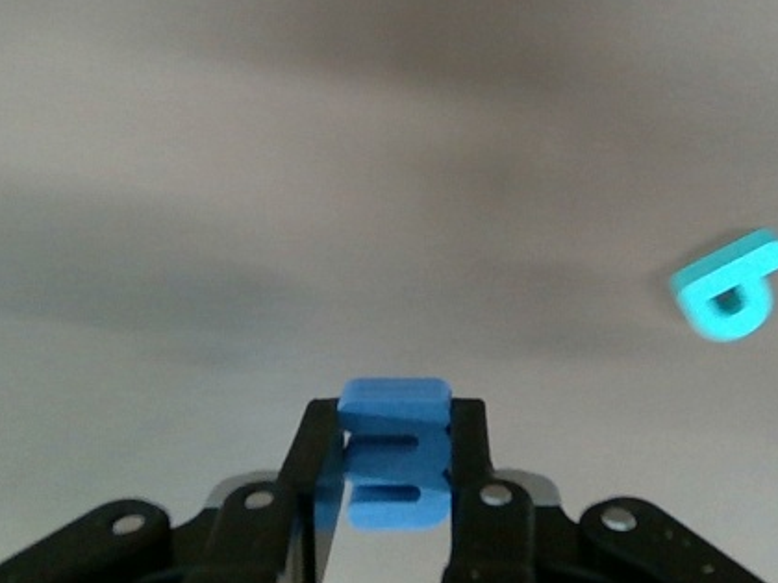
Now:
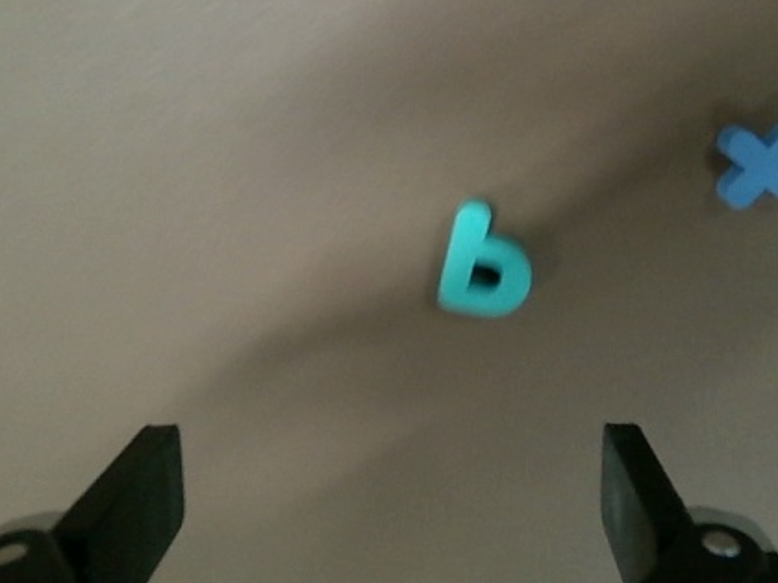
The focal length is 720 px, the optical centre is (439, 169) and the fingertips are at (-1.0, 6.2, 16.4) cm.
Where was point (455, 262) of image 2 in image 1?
[720, 277]
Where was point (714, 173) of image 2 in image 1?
out of view
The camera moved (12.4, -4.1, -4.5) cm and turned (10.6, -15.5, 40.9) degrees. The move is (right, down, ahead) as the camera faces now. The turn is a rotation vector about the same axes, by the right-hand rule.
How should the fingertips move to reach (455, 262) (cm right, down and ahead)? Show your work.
In image 1: (720, 277)
Lens distortion: small
With the camera's turn undone = (720, 277) rotated by (-10.6, 15.5, -40.9) degrees = (1023, 106)
Shift in x = 1023 - 455 = 568 px
Pixels from centre = 1023 - 439 = 584 px
Depth = (focal length × move right - pixels from centre × move ahead) / shift = (720 × 12.4 - 584 × (-4.5)) / 568 = (8928 - (-2628)) / 568 = 11556 / 568 = 20.3 cm
Right of the camera = (x - centre x) × depth / focal length = (455 - 439) × 20.3 / 720 = 0.5 cm
Down from the camera = (y - centre y) × depth / focal length = (262 - 169) × 20.3 / 720 = 2.6 cm
From the fingertips = (right, down, depth) - fingertips = (0.5, 2.6, 20.3) - (-1.0, 6.2, 16.4) = (1.5, -3.6, 3.9) cm
Is that point where the fingertips would close? no
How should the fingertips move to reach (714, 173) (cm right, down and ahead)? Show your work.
In image 1: out of view, so can't triangulate
Depth ≈ 20.6 cm
Right of the camera = (x - centre x) × depth / focal length = (714 - 439) × 20.6 / 720 = 7.9 cm
Down from the camera = (y - centre y) × depth / focal length = (173 - 169) × 20.6 / 720 = 0.1 cm
From the fingertips = (right, down, depth) - fingertips = (7.9, 0.1, 20.6) - (-1.0, 6.2, 16.4) = (8.9, -6.1, 4.2) cm
Is that point where the fingertips would close? no
